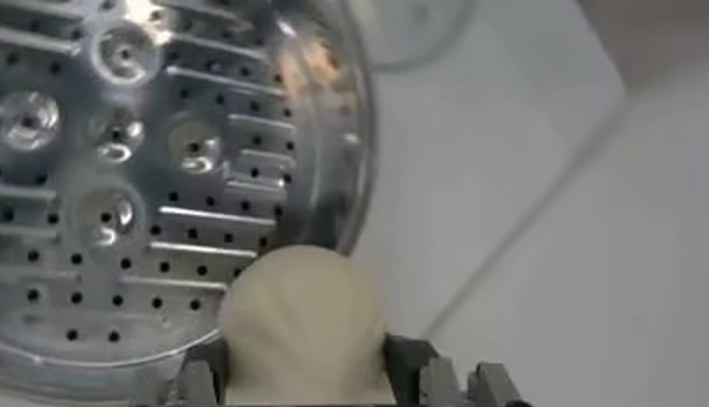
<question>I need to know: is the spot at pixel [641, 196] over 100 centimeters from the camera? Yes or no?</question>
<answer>No</answer>
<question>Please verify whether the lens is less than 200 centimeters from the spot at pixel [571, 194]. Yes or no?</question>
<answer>Yes</answer>
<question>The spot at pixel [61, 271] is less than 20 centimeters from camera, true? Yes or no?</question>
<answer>No</answer>
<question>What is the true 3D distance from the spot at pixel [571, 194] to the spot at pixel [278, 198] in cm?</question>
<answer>42.0 centimeters</answer>
